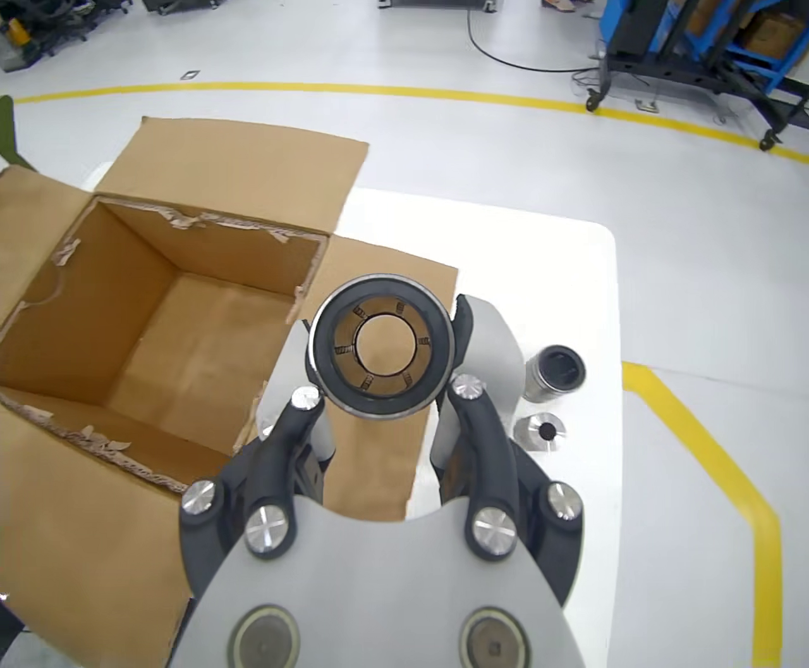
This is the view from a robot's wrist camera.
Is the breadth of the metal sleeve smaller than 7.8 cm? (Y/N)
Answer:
Y
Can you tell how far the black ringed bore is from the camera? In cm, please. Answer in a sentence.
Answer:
I'd estimate 10.0 cm.
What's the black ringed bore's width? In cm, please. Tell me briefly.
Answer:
Maybe 4.7 cm.
